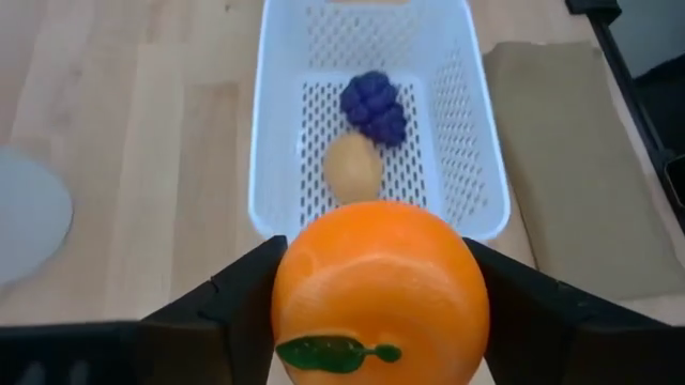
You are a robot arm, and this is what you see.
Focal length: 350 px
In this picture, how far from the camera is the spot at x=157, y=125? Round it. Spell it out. thirty centimetres
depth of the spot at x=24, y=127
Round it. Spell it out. twenty-nine centimetres
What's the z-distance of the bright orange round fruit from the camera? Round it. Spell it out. seven centimetres
